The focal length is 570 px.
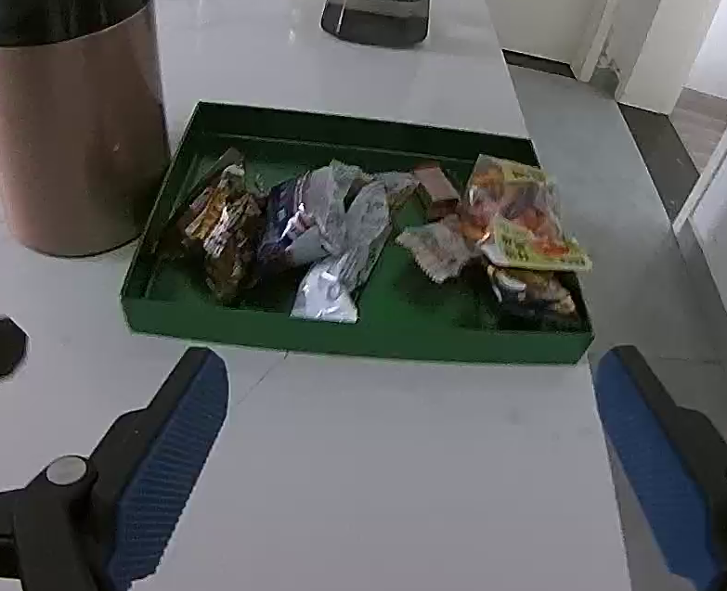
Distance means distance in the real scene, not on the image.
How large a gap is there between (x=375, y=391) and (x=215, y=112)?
10.96 inches

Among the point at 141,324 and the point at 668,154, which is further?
the point at 668,154

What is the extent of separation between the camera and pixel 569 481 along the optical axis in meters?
0.320

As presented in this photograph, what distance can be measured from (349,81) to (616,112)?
2.037m

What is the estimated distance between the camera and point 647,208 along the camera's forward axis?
1789 mm

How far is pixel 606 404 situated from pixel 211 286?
0.303 metres

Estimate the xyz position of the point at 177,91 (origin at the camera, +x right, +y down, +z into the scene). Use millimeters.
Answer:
(-189, -197, 525)

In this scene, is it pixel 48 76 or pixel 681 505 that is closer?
pixel 681 505

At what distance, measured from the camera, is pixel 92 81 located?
297 millimetres

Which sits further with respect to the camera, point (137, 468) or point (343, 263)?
point (343, 263)

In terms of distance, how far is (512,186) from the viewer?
15.27 inches

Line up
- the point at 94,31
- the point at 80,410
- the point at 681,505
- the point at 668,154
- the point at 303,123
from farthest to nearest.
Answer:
1. the point at 668,154
2. the point at 303,123
3. the point at 80,410
4. the point at 94,31
5. the point at 681,505

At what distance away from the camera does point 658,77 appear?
2.143 m

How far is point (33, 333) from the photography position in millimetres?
337

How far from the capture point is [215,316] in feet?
1.113

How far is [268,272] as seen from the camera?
1.233ft

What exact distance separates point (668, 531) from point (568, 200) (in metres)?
1.813

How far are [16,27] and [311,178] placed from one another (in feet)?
0.700

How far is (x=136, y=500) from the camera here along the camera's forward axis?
0.260 ft

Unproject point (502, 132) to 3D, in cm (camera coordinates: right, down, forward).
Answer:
(14.1, -16.4, 55.3)

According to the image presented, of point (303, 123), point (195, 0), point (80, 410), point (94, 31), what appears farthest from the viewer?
point (195, 0)

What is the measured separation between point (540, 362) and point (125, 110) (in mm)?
316

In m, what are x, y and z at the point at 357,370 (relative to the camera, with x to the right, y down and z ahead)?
(-0.004, 0.047, 0.357)
